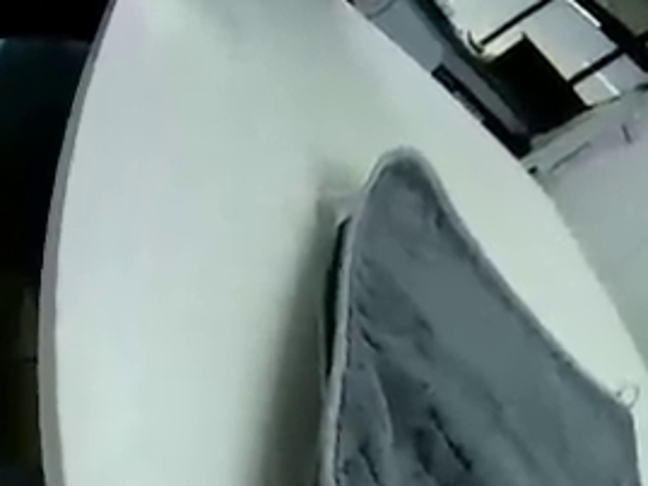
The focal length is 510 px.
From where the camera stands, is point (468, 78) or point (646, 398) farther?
point (468, 78)

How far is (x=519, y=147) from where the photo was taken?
277.1cm

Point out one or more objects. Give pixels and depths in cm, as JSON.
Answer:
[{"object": "table", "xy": [179, 251], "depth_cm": 18.4}, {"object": "towel", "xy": [478, 465], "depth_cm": 18.7}]

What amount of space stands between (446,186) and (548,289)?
199 mm

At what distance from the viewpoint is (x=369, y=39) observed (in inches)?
28.66

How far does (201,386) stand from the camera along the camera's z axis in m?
0.151

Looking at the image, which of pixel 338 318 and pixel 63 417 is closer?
pixel 63 417

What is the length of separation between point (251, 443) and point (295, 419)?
2.4 centimetres

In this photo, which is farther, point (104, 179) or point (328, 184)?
point (328, 184)

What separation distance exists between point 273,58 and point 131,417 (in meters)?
0.317

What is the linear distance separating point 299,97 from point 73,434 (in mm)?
302

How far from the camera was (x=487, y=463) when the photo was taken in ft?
0.625

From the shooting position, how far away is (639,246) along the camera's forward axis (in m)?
2.459

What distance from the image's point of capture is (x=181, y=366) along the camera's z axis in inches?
5.95

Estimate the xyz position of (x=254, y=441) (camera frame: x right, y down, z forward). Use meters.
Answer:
(-0.024, 0.060, 0.150)

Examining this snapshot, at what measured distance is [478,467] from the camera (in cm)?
18.6

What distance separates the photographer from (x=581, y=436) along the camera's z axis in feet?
1.049

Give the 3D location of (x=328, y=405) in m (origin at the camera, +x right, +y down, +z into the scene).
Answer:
(0.001, 0.050, 0.153)
